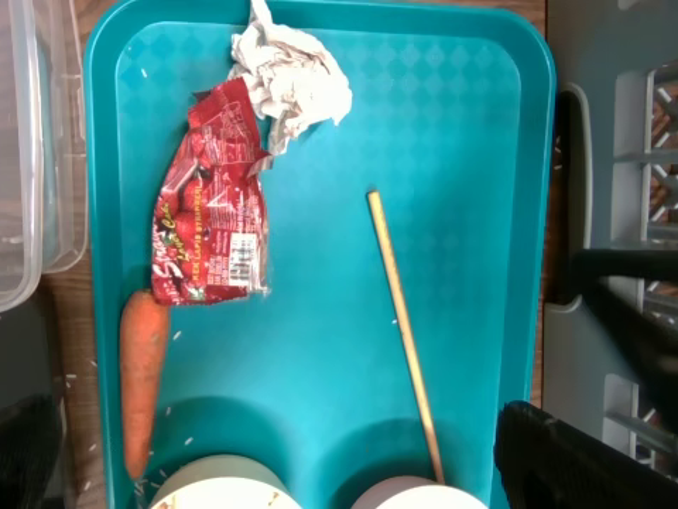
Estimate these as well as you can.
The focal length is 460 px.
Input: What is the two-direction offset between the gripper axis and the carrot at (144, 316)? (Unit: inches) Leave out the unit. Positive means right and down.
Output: [-3.2, 3.2]
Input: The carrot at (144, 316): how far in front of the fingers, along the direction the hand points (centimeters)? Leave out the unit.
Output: 16.2
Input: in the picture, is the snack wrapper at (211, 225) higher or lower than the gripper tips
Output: higher
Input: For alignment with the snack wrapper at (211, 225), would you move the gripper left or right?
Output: left
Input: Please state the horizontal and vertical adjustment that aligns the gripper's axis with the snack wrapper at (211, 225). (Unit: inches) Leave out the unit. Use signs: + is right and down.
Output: [-1.6, 1.4]
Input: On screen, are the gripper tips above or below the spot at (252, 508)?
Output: above
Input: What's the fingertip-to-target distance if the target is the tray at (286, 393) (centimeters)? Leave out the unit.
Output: 23.8
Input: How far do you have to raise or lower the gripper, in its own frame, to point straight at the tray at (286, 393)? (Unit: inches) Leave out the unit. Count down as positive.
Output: 6.2
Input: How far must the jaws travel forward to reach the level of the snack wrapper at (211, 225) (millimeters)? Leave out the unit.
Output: 189
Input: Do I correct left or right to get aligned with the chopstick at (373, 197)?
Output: right
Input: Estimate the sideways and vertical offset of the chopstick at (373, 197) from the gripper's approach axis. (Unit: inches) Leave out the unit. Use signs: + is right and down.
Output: [2.5, 1.1]
